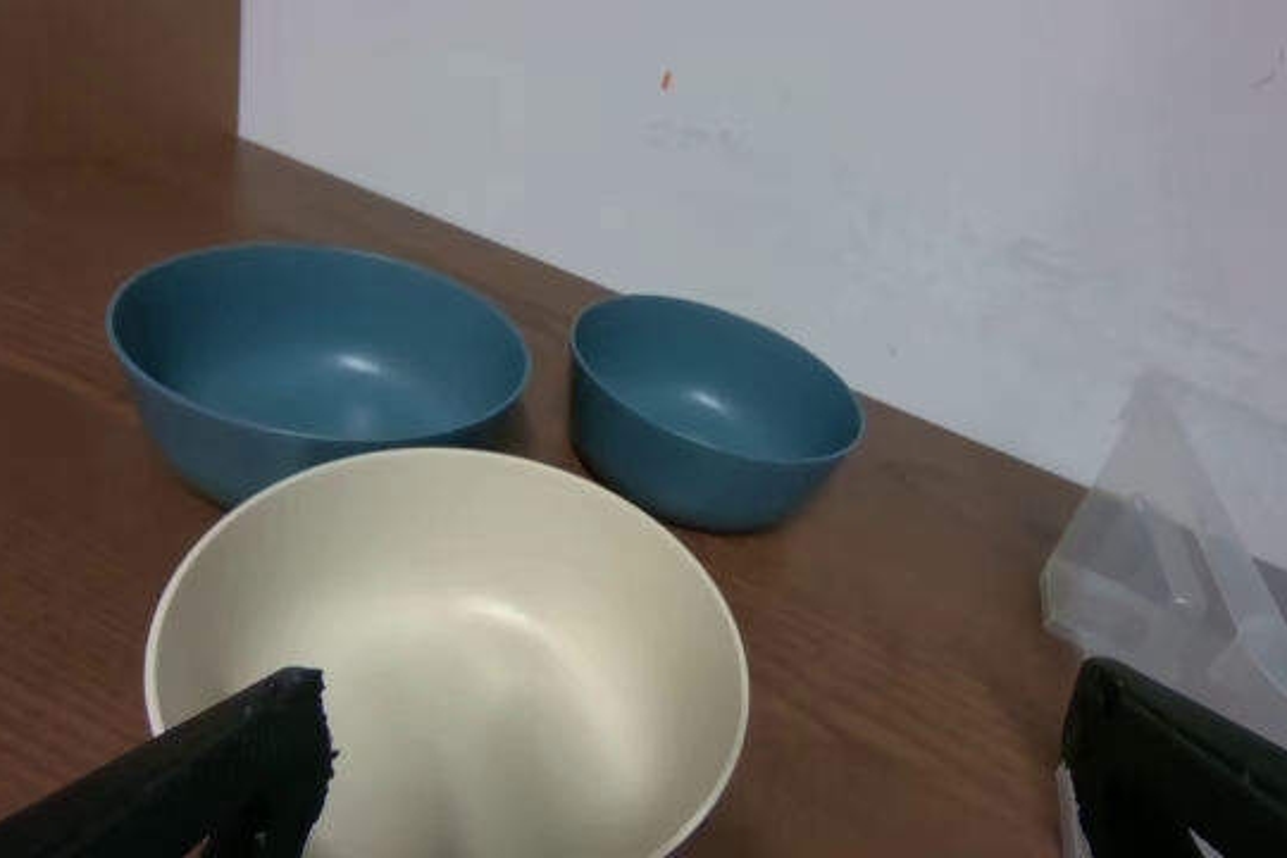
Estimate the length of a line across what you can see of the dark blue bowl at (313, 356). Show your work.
Physical size: about 16.0 cm
Edges: (133, 397), (500, 310)
Size in pixels = sqrt((500 - 133)^2 + (397 - 310)^2) = 377 px
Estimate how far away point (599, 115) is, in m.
0.568
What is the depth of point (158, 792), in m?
0.066
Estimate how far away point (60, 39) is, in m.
0.495
